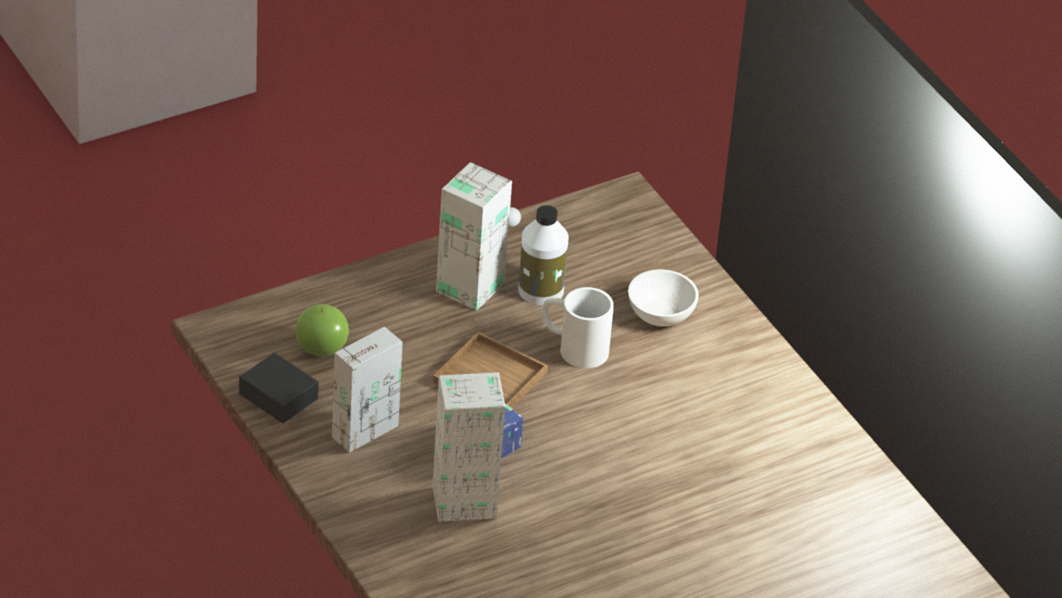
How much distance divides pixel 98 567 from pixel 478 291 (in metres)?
1.138

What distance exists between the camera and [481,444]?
5.059 metres

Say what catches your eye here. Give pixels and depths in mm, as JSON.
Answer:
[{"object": "box", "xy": [366, 389], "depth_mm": 5180}]

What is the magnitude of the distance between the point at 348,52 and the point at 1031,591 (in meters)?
2.372

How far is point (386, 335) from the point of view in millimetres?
5182

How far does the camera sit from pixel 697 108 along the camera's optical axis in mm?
7263

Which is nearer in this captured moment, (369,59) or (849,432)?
(849,432)

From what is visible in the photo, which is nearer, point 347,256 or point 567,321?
point 567,321

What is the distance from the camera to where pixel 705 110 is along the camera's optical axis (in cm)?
725.9

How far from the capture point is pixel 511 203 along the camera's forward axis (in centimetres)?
702.4

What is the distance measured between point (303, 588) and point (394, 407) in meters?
1.085

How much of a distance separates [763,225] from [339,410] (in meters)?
0.877

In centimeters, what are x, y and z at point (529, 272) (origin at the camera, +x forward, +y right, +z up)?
(544.9, -0.2, 3.8)

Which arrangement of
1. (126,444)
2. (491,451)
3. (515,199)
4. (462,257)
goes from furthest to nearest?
1. (515,199)
2. (126,444)
3. (462,257)
4. (491,451)

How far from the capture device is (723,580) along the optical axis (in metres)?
5.094

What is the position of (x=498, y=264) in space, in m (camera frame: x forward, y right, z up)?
(5.466, -0.046, 0.049)

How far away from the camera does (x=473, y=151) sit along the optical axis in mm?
7128

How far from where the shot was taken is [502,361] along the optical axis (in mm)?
5385
